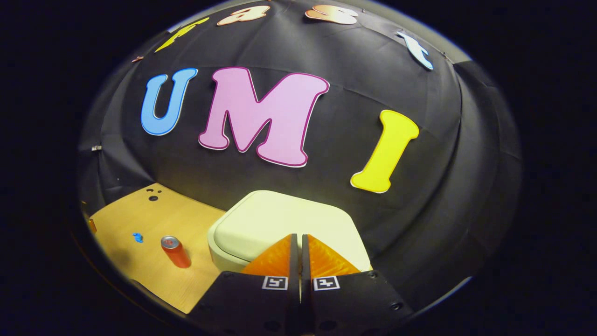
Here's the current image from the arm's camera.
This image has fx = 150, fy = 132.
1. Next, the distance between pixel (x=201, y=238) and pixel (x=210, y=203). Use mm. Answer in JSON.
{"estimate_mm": 212}
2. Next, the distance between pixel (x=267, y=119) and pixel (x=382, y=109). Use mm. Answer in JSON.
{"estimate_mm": 336}
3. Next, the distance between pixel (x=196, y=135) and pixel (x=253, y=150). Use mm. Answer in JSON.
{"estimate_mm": 223}
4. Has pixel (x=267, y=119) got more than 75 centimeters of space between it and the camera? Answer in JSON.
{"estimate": false}
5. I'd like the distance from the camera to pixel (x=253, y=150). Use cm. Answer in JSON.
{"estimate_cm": 42.4}
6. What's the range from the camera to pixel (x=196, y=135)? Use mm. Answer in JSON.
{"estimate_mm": 401}
